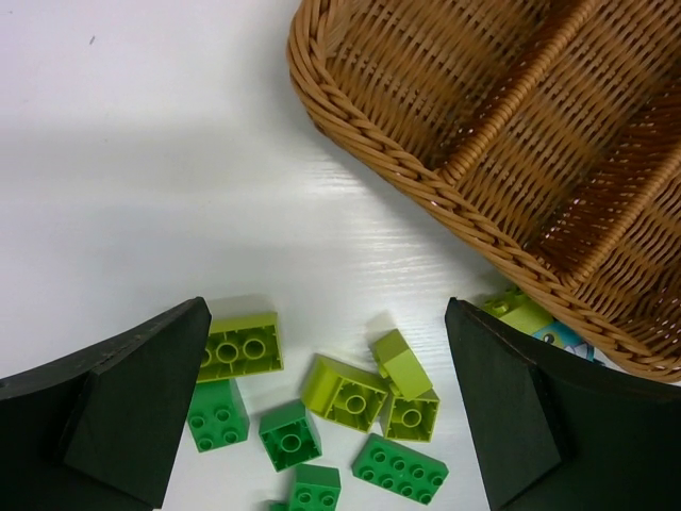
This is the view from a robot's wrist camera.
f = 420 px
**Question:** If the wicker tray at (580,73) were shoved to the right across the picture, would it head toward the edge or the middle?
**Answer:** The edge.

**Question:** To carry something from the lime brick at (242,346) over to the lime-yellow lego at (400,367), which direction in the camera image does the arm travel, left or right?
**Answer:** Right.

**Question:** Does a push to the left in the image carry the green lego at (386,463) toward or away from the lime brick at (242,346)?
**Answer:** Toward.

